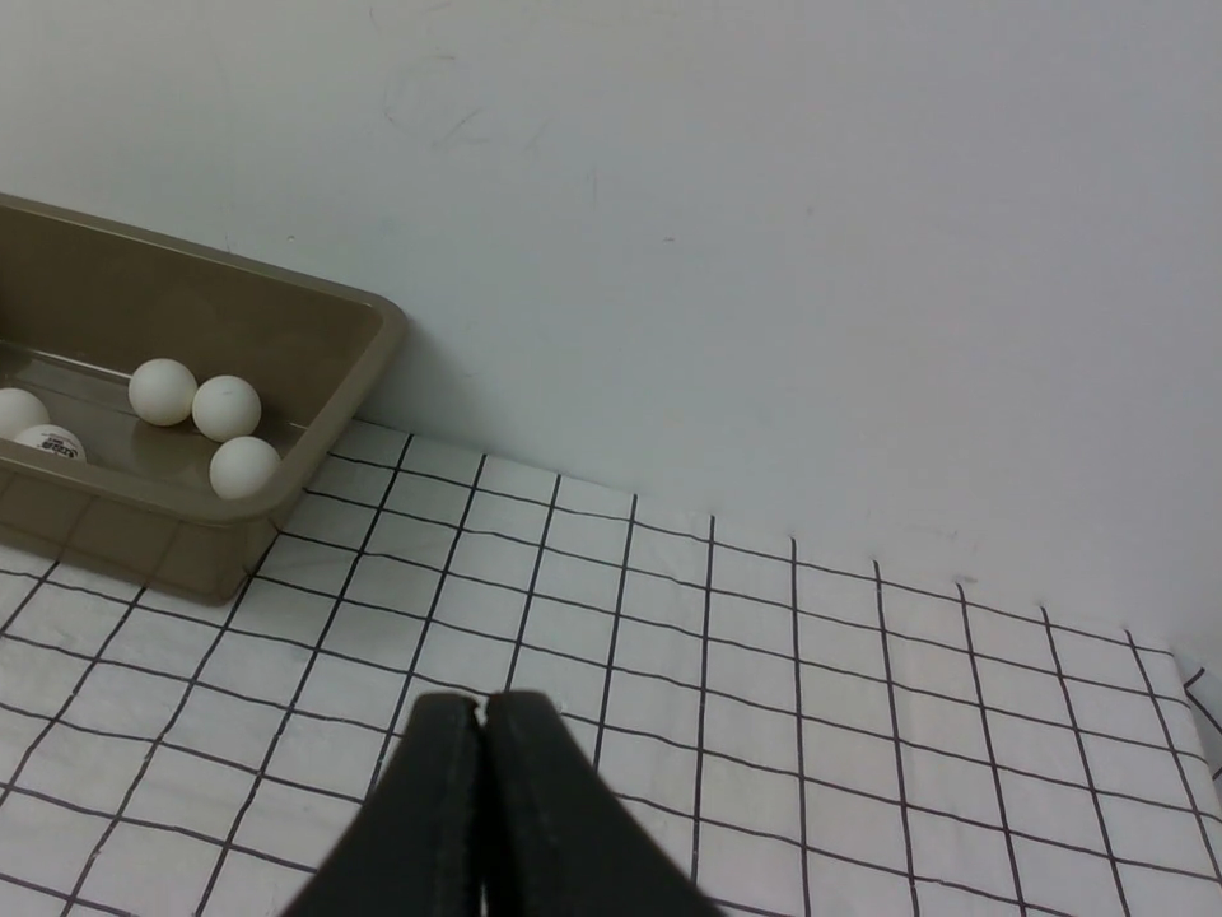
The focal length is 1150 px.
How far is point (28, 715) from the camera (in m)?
0.524
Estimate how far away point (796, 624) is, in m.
0.637
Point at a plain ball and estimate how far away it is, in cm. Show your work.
Pixel: (161, 380)
Opposite edges: (152, 422), (171, 359)
Apparent size = sqrt((171 - 152)^2 + (422 - 359)^2) = 66 px
Physical size ≈ 4.0 cm
Distance = focal length * physical size / apparent size = 1150 * 4.0 / 66 = 69.7 cm
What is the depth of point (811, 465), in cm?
67.0
